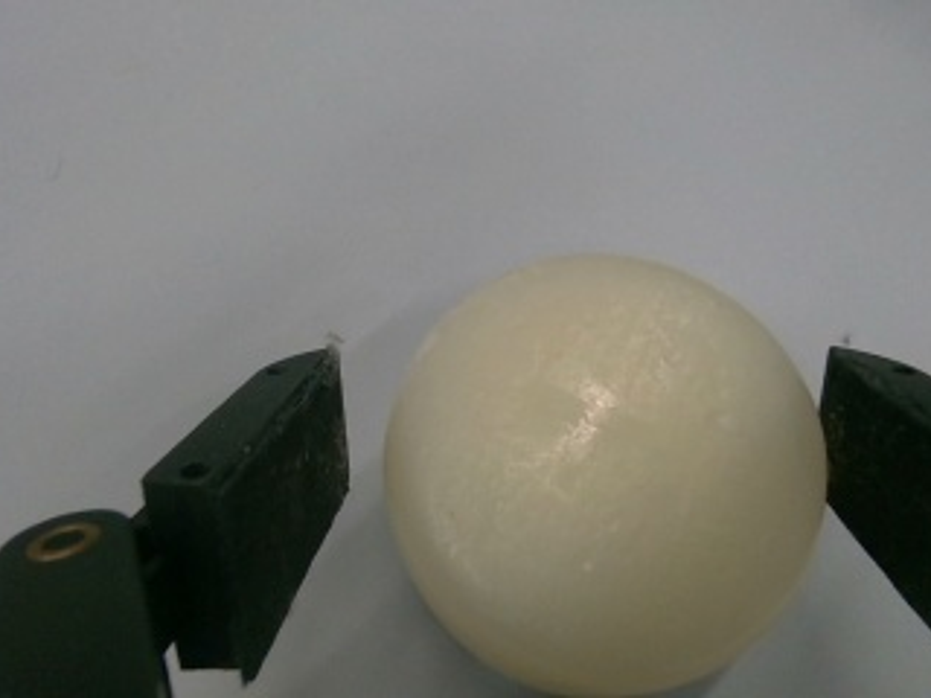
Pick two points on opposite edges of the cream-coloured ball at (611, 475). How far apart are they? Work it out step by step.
True span ≈ 6.4 cm
Endpoints: (385, 475), (824, 475)
Apparent span = 824 - 385 = 439 px
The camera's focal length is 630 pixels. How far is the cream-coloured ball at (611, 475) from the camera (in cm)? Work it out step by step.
Distance = focal length × true span / apparent span = 630 × 6.4 / 439 = 9.2 cm
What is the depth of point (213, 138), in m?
0.157
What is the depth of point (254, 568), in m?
0.068
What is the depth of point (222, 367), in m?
0.130
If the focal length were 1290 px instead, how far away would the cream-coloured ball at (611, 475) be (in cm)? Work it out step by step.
Distance = focal length × true span / apparent span = 1290 × 6.4 / 439 = 18.8 cm
